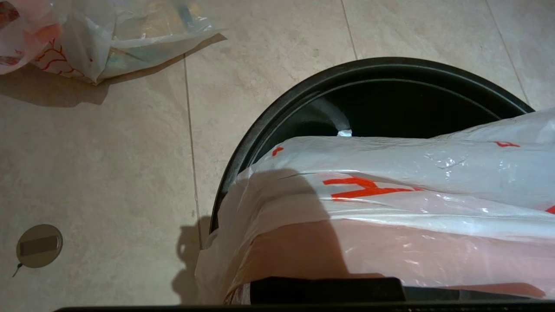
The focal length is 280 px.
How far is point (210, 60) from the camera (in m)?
0.503
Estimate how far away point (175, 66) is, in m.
0.494
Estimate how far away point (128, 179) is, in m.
0.434
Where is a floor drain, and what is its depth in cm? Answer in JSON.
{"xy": [39, 244], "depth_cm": 39.8}
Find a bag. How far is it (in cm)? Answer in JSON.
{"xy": [124, 35], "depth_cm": 42.2}
